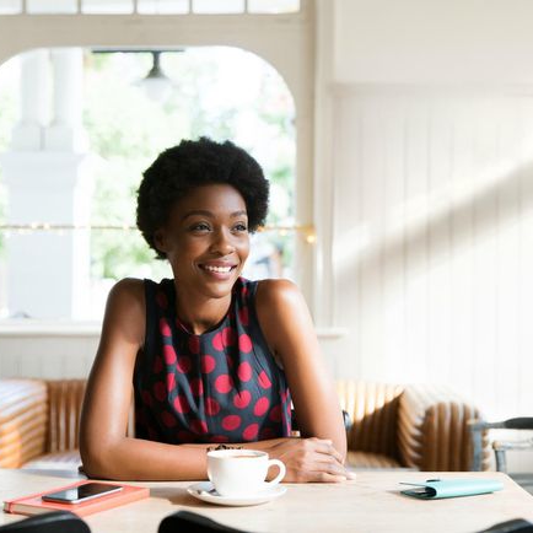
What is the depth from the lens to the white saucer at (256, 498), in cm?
147.7
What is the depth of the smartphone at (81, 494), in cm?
146.6
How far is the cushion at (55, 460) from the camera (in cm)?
371.9
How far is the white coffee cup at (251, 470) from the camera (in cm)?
145.9
